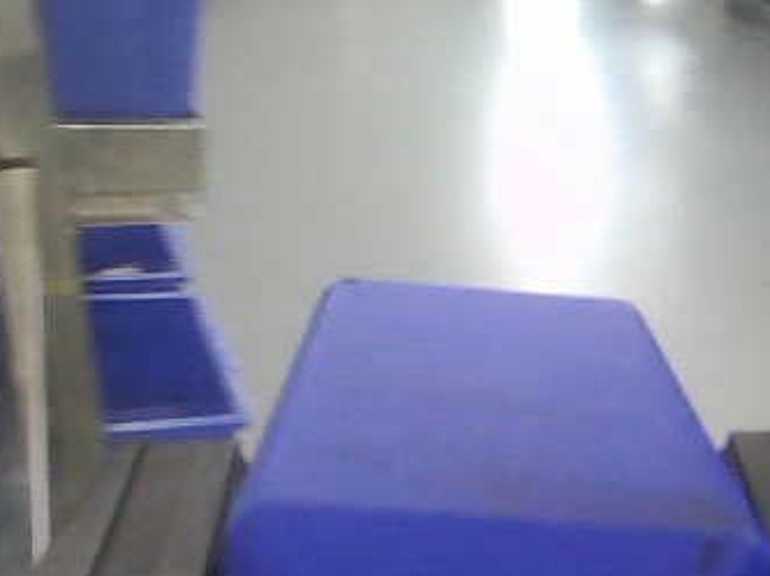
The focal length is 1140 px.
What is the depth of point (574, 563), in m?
0.084
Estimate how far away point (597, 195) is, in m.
3.246
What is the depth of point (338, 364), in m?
0.106
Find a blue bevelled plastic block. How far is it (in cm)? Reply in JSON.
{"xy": [495, 542], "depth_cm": 8.4}
